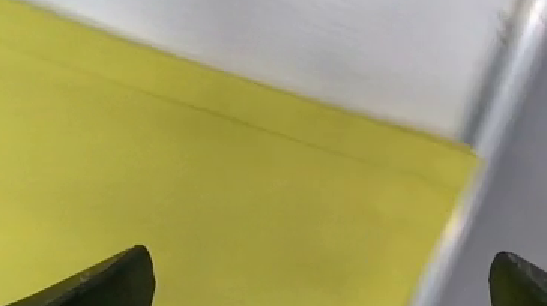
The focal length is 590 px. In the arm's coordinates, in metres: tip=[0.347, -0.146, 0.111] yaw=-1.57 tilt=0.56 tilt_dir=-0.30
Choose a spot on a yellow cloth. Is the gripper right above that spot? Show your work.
Yellow cloth: pixel (38, 144)
Spot straight below the gripper: (286, 161)
Offset right in the image ≈ -0.092 m
Offset up in the image ≈ 0.010 m
Image right, in the arm's axes = (cos(yaw), sin(yaw)) = (cos(-1.57), sin(-1.57)) = (0.001, -1.000)
Image up, in the arm's axes = (-sin(yaw), cos(yaw)) = (1.000, 0.001)
Move = offset right × image right + offset up × image up = -0.092 × (0.001, -1.000) + 0.010 × (1.000, 0.001) = (0.010, 0.092) m
Goal = tip + move = (0.347, -0.146) + (0.010, 0.092) = (0.357, -0.054) m
Length of the move = √(0.010² + 0.092²) = 0.093 m
Lined up (within 0.02 m)? 0.093 ≥ 0.02, so no
